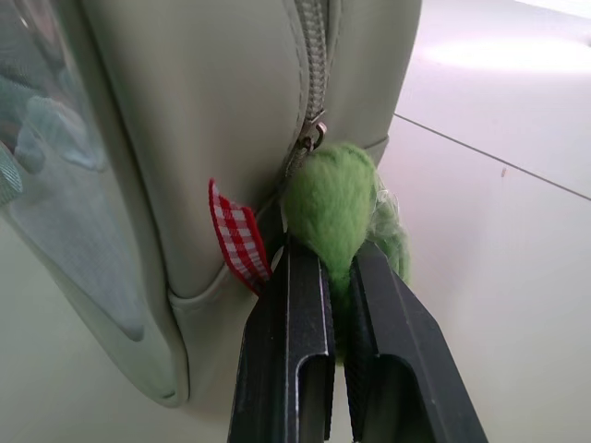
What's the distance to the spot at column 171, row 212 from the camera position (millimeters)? Estimated at 62 mm.
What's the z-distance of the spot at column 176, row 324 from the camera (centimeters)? Somewhere near 8.0 cm.
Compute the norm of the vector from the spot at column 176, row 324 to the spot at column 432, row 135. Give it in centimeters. The distance is about 22.8 cm.
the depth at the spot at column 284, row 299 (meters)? Somewhere near 0.063 m.
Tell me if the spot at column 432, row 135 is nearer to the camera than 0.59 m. yes
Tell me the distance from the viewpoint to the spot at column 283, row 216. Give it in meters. The depth is 0.087 m.
